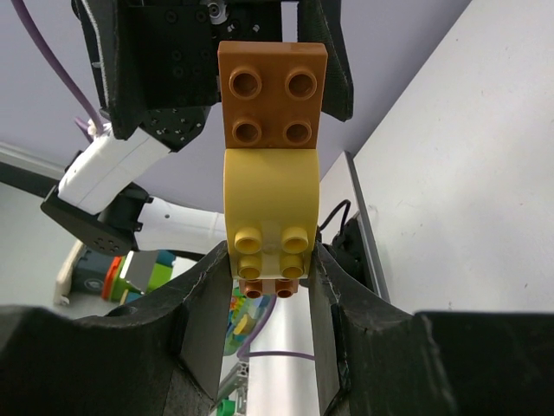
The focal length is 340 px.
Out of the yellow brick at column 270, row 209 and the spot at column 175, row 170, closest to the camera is the yellow brick at column 270, row 209.
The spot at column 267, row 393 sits 71.0 cm from the camera.
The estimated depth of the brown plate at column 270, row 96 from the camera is 10.3 cm.
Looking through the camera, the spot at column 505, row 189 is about 34.6 cm away.
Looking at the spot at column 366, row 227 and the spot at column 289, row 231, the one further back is the spot at column 366, row 227.
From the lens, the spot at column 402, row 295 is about 43.4 cm away.
